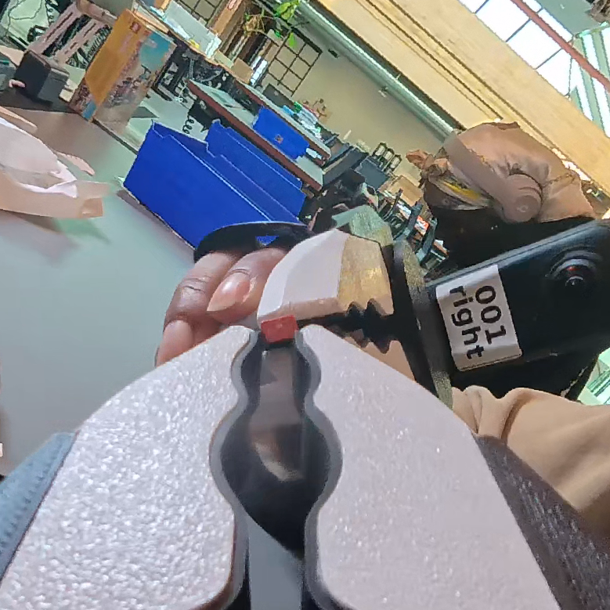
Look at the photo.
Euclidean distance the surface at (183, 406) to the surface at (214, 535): 3 centimeters
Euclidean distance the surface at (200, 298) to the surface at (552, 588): 14 centimeters
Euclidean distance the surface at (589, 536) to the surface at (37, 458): 7 centimeters
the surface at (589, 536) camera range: 8 centimeters
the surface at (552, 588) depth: 7 centimeters
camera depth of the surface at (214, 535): 8 centimeters
